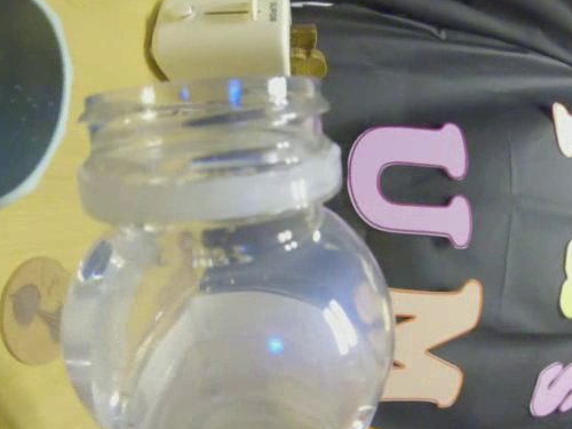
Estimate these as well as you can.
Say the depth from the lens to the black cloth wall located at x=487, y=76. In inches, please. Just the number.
37.9
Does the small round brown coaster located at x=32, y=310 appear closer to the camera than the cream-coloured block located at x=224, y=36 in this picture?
yes
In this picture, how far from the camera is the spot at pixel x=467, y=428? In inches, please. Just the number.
30.4
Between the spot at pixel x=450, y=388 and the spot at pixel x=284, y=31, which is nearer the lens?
spot at pixel x=284, y=31
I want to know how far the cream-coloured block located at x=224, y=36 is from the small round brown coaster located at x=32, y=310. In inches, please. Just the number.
14.4
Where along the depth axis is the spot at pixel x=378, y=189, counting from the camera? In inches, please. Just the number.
35.1
